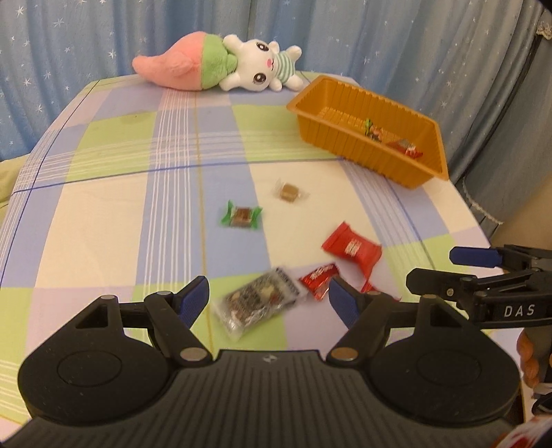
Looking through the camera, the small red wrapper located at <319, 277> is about 10.2 inches away.
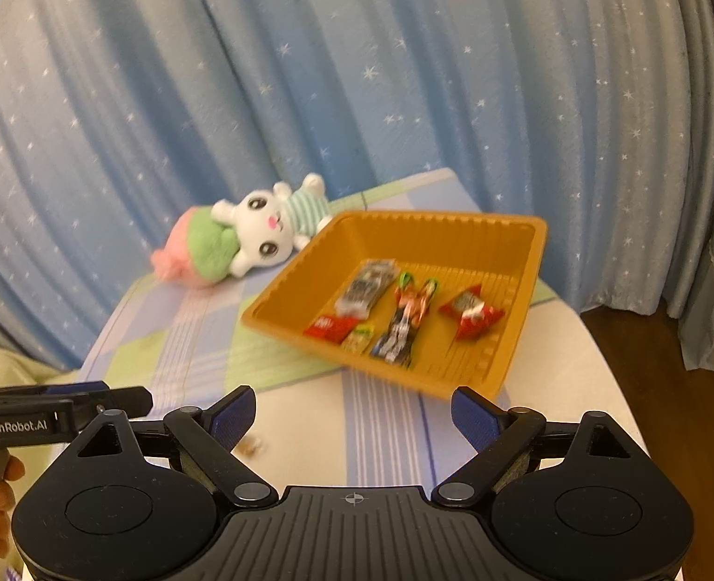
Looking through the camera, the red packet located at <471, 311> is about 12.2 inches away.
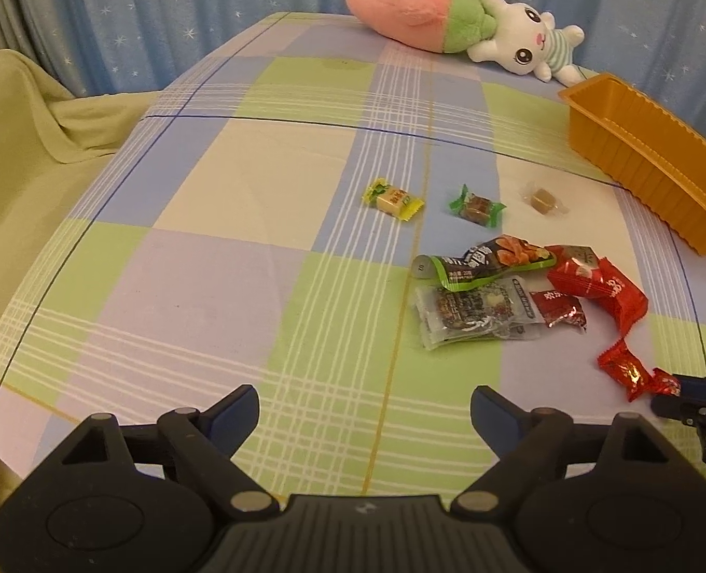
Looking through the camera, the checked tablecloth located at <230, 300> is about 10.6 inches away.
